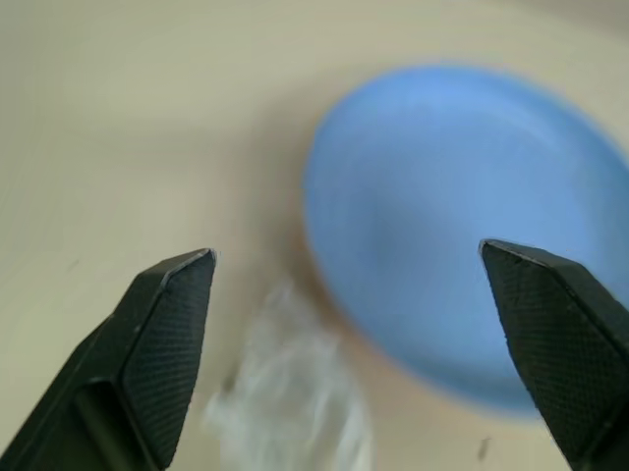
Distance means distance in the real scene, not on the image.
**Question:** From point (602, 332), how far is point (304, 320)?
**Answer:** Approximately 4.4 in.

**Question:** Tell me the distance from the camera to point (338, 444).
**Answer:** Approximately 5.4 in.

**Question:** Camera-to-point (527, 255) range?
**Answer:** Approximately 3.2 in.

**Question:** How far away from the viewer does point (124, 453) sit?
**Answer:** Approximately 2.5 in.

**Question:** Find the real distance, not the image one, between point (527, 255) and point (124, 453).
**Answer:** Approximately 3.3 in.

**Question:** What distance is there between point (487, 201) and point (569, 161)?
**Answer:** Approximately 2.5 in.

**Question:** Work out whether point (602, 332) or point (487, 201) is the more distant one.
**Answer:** Point (487, 201).

